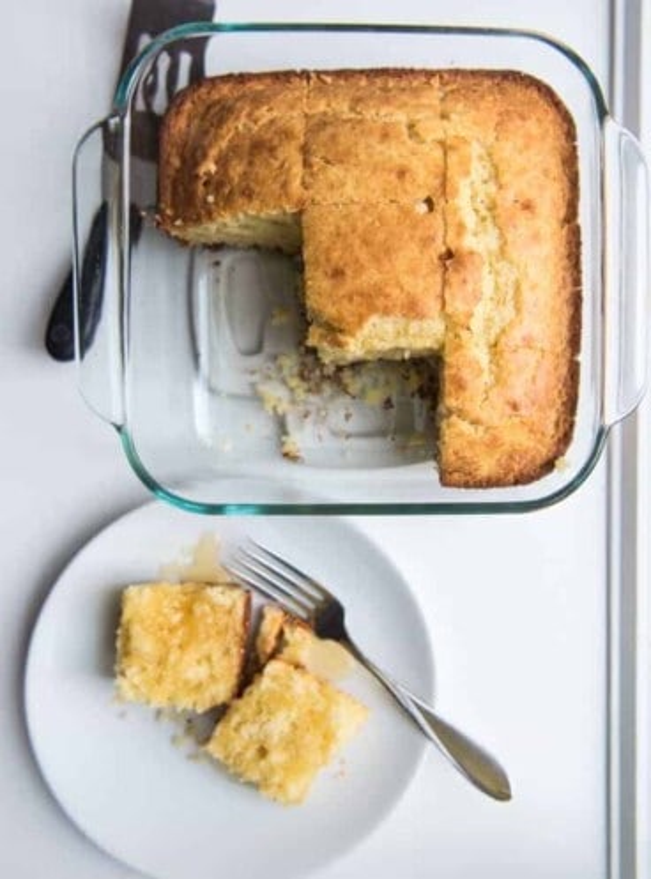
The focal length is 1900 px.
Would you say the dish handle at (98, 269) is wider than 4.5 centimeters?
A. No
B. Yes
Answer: A
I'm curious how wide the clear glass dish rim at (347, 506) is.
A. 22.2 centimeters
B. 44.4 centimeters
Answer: A
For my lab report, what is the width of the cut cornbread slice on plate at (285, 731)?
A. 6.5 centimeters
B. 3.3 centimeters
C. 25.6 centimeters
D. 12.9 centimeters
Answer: A
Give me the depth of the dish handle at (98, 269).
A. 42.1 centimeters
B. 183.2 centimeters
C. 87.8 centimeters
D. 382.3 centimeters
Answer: C
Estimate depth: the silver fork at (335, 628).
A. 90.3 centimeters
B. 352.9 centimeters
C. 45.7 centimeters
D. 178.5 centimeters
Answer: A
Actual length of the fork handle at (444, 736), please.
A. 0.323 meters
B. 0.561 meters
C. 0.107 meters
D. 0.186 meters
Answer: C
